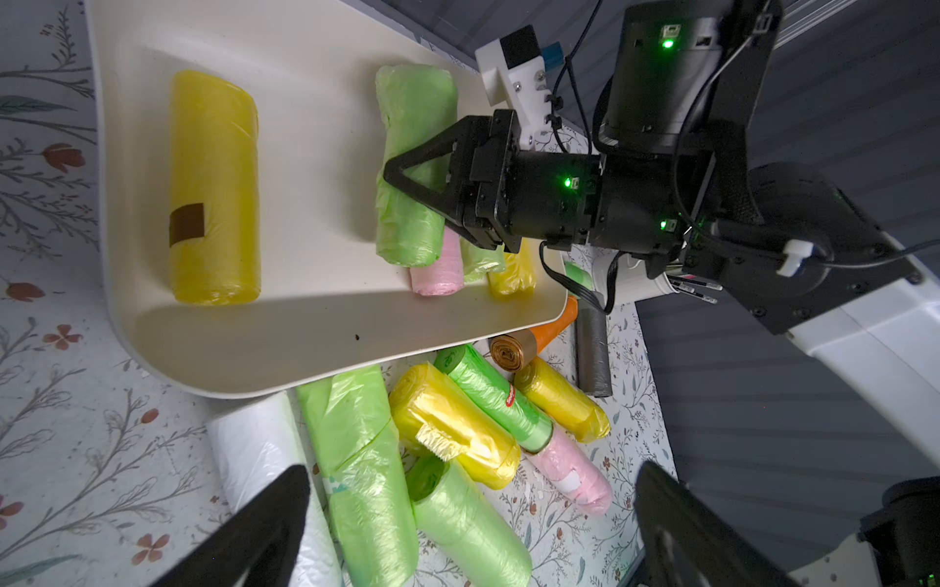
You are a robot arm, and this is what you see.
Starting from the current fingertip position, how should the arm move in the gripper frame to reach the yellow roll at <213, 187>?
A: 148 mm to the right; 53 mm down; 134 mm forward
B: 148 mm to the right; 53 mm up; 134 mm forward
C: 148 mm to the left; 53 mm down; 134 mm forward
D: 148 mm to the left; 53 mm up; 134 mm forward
D
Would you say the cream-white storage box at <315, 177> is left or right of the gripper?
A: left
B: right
A
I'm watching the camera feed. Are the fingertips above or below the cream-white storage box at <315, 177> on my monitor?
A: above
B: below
B
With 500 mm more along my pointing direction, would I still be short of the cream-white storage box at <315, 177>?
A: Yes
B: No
B
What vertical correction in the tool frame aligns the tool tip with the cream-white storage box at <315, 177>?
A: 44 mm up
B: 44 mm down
A
